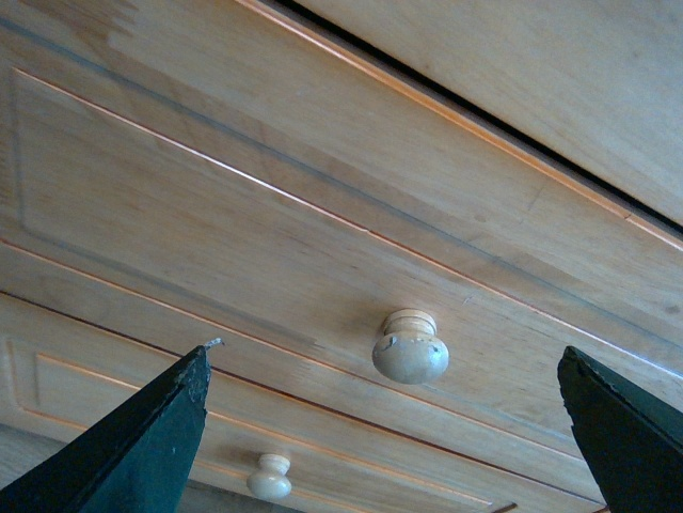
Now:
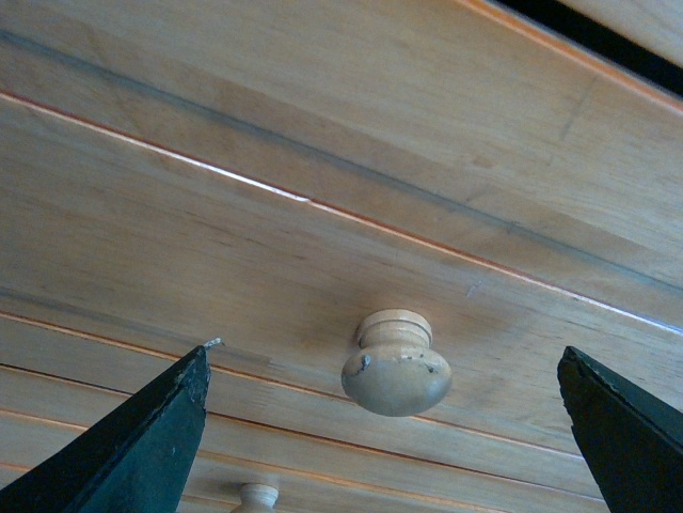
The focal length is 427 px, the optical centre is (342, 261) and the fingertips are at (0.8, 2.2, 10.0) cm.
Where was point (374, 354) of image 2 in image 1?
[398, 336]
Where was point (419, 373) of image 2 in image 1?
[428, 351]
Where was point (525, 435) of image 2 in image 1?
[498, 421]
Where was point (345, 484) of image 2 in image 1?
[347, 460]
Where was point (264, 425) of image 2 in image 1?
[294, 398]
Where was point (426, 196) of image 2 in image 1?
[443, 235]
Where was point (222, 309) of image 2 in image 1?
[290, 299]
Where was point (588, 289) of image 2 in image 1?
[545, 306]
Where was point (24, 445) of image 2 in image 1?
[88, 401]
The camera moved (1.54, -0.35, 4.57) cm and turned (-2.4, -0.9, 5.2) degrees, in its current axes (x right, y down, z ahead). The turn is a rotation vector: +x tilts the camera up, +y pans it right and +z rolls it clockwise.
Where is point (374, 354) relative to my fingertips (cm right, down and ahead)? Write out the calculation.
In image 1: (398, 336)
Lens distortion: small
Corrected for the turn = (398, 336) rotated by (2.4, 0.9, -5.2) degrees = (410, 312)
Disparity in y = 312 - 354 = -42 px
Pixels from centre = 312 - 261 = 51 px
Depth = (focal length * move down - pixels from centre * move ahead) / disparity = (427 * (-0.35) - 51 * 4.57) / (-42) = (-149.45 - 233.07) / (-42) = -382.52 / (-42) = 9.1 cm
Right of the camera = (x - centre x) * depth / focal length = (374 - 342) * 9.1 / 427 = 0.7 cm
Down from the camera = (y - centre y) * depth / focal length = (354 - 261) * 9.1 / 427 = 2.0 cm
From the fingertips = (right, down, depth) - fingertips = (0.7, 2.0, 9.1) - (0.8, 2.2, 10.0) = (-0.1, -0.2, -0.9) cm
Between the fingers? yes
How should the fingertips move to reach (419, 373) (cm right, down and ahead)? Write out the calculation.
In image 1: (428, 351)
Lens distortion: small
Corrected for the turn = (428, 351) rotated by (2.4, 0.9, -5.2) degrees = (441, 324)
Disparity in y = 324 - 373 = -49 px
Pixels from centre = 324 - 261 = 63 px
Depth = (focal length * move down - pixels from centre * move ahead) / disparity = (427 * (-0.35) - 63 * 4.57) / (-49) = (-149.45 - 287.91) / (-49) = -437.36 / (-49) = 8.9 cm
Right of the camera = (x - centre x) * depth / focal length = (419 - 342) * 8.9 / 427 = 1.6 cm
Down from the camera = (y - centre y) * depth / focal length = (373 - 261) * 8.9 / 427 = 2.3 cm
From the fingertips = (right, down, depth) - fingertips = (1.6, 2.3, 8.9) - (0.8, 2.2, 10.0) = (0.8, 0.1, -1.1) cm
Between the fingers? yes
